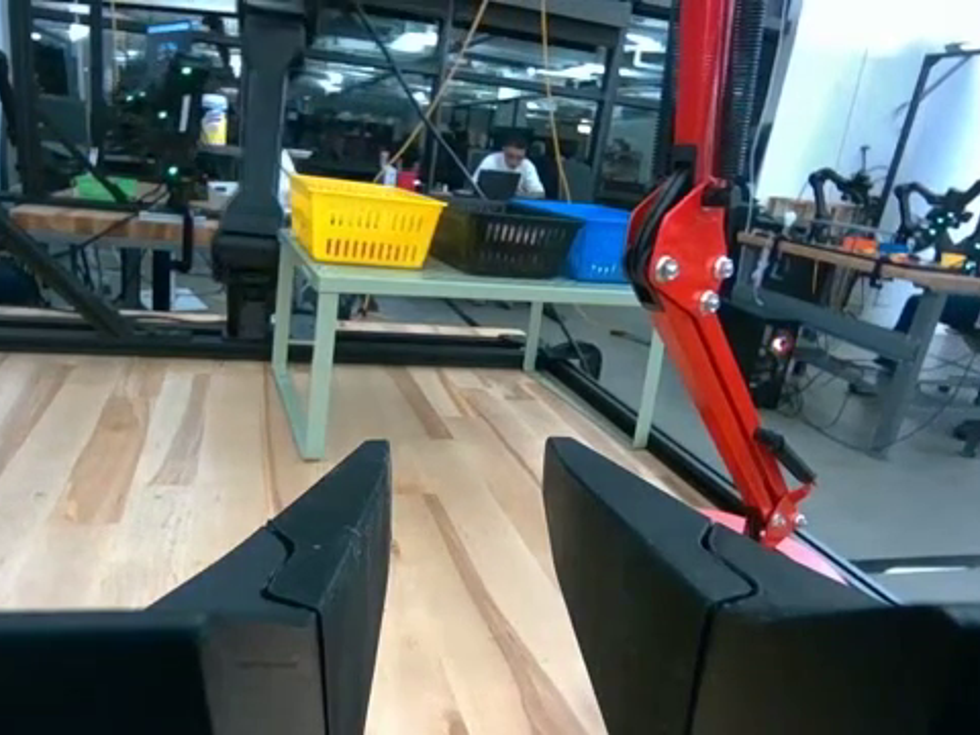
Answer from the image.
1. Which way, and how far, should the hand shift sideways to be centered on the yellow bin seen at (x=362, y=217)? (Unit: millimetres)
Left by 57 millimetres
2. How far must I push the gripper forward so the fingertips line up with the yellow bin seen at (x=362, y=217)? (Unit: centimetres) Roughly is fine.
43 centimetres
